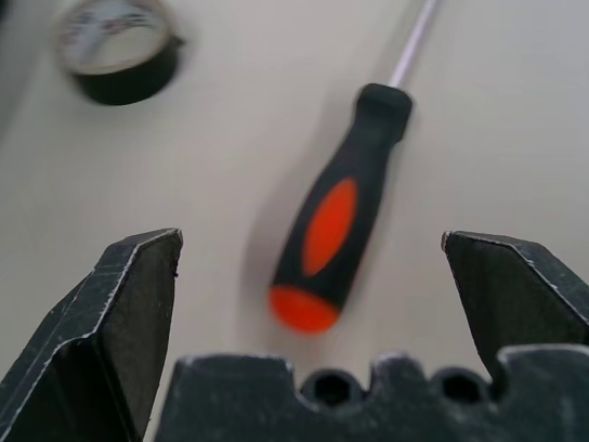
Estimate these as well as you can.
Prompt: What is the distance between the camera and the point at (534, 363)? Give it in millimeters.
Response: About 52 mm

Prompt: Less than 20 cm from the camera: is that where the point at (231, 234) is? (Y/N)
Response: Y

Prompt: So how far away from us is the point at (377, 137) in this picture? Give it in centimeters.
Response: About 15.4 cm

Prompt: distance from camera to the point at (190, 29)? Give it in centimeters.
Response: About 19.7 cm

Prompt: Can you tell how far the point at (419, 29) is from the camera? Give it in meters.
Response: About 0.195 m

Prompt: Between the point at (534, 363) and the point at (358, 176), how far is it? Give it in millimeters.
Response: About 101 mm

